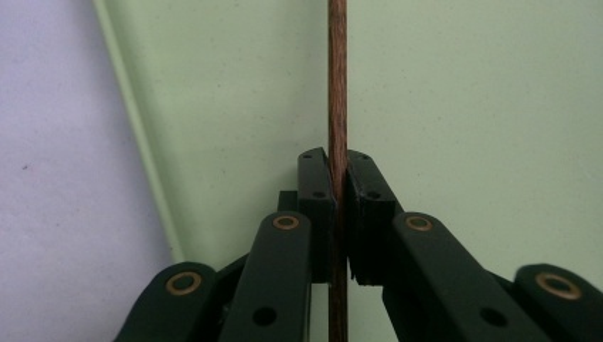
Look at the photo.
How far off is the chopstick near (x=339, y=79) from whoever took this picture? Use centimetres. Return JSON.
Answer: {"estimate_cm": 9.0}
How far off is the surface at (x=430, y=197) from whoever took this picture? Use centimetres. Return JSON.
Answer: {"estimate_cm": 12.7}
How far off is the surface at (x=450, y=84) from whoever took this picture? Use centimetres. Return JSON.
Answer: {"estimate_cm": 13.9}
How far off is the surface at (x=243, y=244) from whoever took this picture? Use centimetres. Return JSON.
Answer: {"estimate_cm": 10.0}
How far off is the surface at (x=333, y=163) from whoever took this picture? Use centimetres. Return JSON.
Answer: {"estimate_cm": 8.9}
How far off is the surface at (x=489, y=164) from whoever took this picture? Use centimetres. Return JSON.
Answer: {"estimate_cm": 14.1}
